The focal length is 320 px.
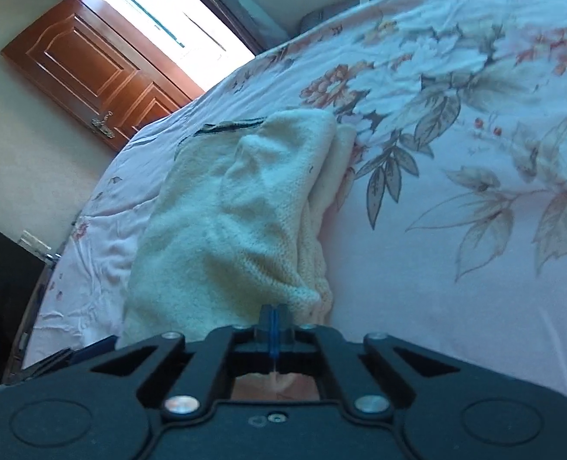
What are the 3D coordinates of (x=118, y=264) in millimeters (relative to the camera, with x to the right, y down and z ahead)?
(-262, 53, 463)

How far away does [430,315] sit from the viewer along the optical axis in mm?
148

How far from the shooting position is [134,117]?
6.802 feet

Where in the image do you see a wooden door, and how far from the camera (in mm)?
(92, 73), 1810 mm

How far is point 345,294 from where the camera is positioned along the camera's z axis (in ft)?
0.618

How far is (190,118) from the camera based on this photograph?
0.649 m

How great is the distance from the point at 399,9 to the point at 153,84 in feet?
7.682

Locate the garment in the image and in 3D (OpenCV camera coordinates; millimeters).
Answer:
[235, 228], at (-33, -1, 220)

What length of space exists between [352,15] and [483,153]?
37.2 cm

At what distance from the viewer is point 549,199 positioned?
0.429 ft

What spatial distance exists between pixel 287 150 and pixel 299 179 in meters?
0.052

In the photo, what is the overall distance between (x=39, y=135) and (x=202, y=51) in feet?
8.541

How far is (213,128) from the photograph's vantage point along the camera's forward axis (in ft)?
1.200

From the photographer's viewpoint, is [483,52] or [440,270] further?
[483,52]

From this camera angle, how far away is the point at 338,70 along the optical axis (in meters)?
0.362

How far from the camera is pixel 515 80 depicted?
183 millimetres

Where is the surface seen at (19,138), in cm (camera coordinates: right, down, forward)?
(-170.8, -60.9, 150.1)

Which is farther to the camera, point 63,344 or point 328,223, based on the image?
point 63,344

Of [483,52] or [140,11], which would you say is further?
[140,11]
